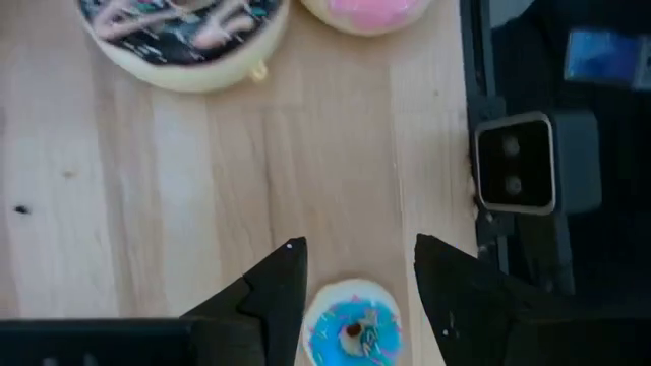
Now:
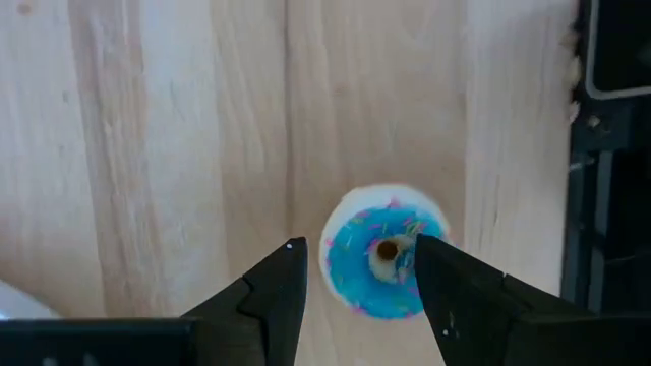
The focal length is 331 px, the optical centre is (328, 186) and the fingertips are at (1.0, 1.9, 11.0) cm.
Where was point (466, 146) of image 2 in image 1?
[404, 245]
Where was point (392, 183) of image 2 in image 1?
[353, 278]
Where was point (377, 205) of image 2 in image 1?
[344, 300]
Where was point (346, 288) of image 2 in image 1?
[325, 364]
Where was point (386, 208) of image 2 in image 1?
[350, 303]
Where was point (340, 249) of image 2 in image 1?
[319, 336]
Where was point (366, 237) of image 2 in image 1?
[337, 326]
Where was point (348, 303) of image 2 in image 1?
out of view
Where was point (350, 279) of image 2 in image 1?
[328, 357]
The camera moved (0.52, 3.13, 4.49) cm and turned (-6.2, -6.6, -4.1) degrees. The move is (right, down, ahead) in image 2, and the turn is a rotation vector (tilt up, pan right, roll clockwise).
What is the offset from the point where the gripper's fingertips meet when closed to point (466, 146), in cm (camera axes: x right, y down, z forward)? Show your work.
In image 1: (404, 245)
Lens distortion: small
Corrected for the turn = (404, 245) rotated by (6.2, 6.6, 4.1) degrees = (441, 217)
Shift in y = 217 - 146 = 71 px
Pixels from centre = 217 - 186 = 31 px
Depth = (focal length × move down - pixels from centre × move ahead) / shift = (331 × 3.13 - 31 × 4.49) / 71 = (1036.03 - 139.19) / 71 = 896.84 / 71 = 12.6 cm
Right of the camera = (x - centre x) × depth / focal length = (466 - 328) × 12.6 / 331 = 5.3 cm
Down from the camera = (y - centre y) × depth / focal length = (146 - 186) × 12.6 / 331 = -1.5 cm
Offset = (right, down, depth) - fingertips = (5.3, -1.5, 12.6) - (1.0, 1.9, 11.0) = (4.3, -3.4, 1.6) cm
Is that point where the fingertips would close? no
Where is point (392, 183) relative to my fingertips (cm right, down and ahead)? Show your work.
In image 1: (353, 278)
Lens distortion: small
Corrected for the turn = (353, 278) rotated by (6.2, 6.6, 4.1) degrees = (385, 244)
Shift in y = 244 - 183 = 61 px
Pixels from centre = 244 - 186 = 58 px
Depth = (focal length × move down - pixels from centre × move ahead) / shift = (331 × 3.13 - 58 × 4.49) / 61 = (1036.03 - 260.42) / 61 = 775.61 / 61 = 12.7 cm
Right of the camera = (x - centre x) × depth / focal length = (392 - 328) × 12.7 / 331 = 2.5 cm
Down from the camera = (y - centre y) × depth / focal length = (183 - 186) × 12.7 / 331 = -0.1 cm
Offset = (right, down, depth) - fingertips = (2.5, -0.1, 12.7) - (1.0, 1.9, 11.0) = (1.5, -2.0, 1.7) cm
Is that point where the fingertips would close? no
